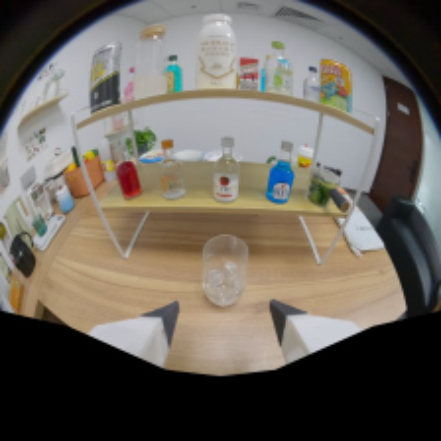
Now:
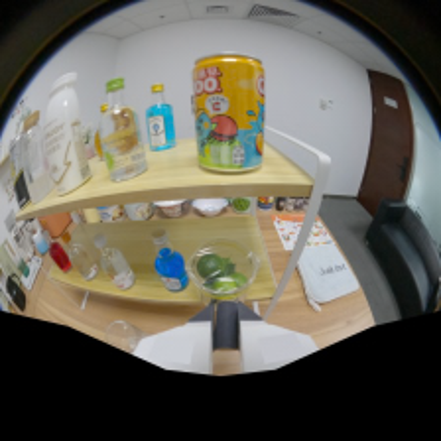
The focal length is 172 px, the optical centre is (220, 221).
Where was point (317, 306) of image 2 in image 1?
[358, 252]
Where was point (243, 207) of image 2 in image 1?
hidden
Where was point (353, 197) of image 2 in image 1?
[365, 193]
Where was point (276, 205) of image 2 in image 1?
hidden
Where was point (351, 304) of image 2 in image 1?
[380, 258]
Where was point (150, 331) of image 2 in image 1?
[220, 270]
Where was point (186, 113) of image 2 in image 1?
hidden
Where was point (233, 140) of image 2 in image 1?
[345, 98]
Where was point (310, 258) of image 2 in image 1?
hidden
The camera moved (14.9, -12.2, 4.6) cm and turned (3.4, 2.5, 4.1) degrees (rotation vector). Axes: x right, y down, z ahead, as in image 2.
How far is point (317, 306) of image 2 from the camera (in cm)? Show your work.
Same point in image 1: (358, 252)
Lens distortion: too large to triangulate
Depth ≈ 32.7 cm
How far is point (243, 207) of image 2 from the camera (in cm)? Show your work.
Same point in image 1: hidden, so can't triangulate
Depth ≈ 63.5 cm
